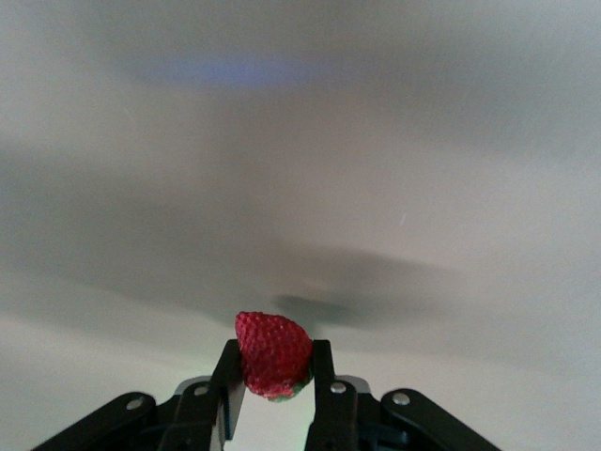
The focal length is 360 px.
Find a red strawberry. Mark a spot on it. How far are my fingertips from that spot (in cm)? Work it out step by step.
Where the fingertips would meet: at (278, 359), depth ≈ 16.4 cm
Red strawberry: at (276, 347), depth ≈ 13.6 cm
Forward = object depth - fingertip depth = 13.6 - 16.4 = -2.8 cm
Right of the fingertips ≈ 0.1 cm
Down from the fingertips ≈ -1.5 cm
Total distance = √(forward² + right² + down²) = √((-2.8)² + 0.1² + (-1.5)²) = 3.2 cm
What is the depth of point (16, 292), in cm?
19.7
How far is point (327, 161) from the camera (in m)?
0.119
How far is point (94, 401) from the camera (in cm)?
28.2
